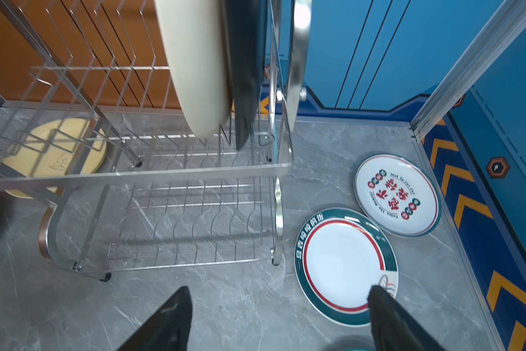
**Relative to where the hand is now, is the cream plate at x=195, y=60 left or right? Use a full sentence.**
The cream plate at x=195, y=60 is positioned to the gripper's left.

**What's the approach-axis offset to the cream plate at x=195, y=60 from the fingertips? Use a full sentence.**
Moving straight along its axis, the tool tip reaches the level of the cream plate at x=195, y=60 after 7.8 centimetres.

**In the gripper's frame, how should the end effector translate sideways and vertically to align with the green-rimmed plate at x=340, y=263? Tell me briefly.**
Go 12.4 centimetres right and 26.1 centimetres down.

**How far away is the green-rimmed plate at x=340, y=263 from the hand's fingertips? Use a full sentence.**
The distance separating the green-rimmed plate at x=340, y=263 from the fingertips is 38.2 centimetres.

